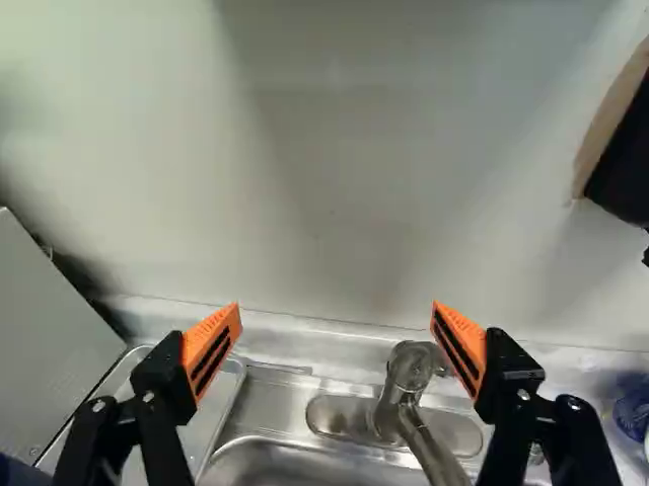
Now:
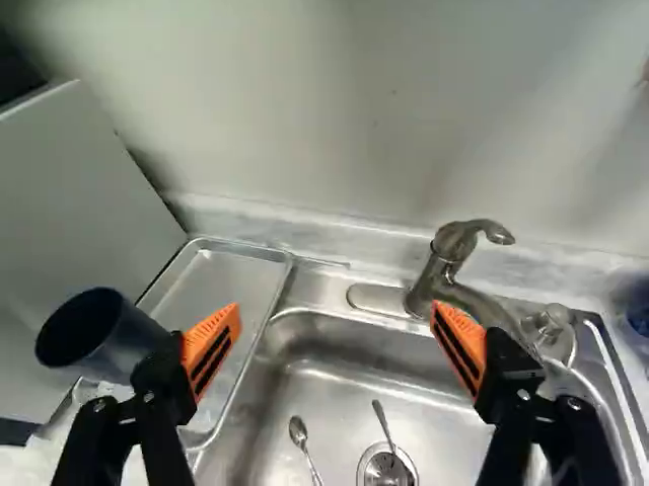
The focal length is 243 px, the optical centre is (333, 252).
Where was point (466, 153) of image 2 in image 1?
[413, 262]
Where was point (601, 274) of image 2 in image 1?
[578, 371]
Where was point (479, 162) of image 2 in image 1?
[427, 269]
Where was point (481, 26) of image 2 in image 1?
[403, 161]
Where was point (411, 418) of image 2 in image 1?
out of view
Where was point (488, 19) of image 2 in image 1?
[408, 155]
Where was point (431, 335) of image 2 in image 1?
[406, 465]
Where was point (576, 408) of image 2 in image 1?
on the gripper
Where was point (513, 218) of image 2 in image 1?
[475, 317]
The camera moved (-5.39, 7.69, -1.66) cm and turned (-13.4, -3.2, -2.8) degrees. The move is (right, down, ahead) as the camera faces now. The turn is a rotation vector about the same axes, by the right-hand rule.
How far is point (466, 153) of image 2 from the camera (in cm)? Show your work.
Match in image 1: (413, 262)
Lens distortion: small
Corrected for the turn = (413, 262) rotated by (13.4, 3.2, 2.8) degrees = (431, 209)
Disparity in y = 209 - 153 = 56 px
Pixels from centre = 209 - 252 = -43 px
Depth = (focal length · move down - pixels from centre · move ahead) / disparity = (243 · 7.69 - (-43) · (-1.66)) / 56 = (1868.67 - 71.38) / 56 = 1797.29 / 56 = 32.1 cm
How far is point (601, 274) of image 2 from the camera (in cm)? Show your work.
Match in image 1: (578, 371)
Lens distortion: too large to triangulate
Depth by eye ≈ 38.6 cm
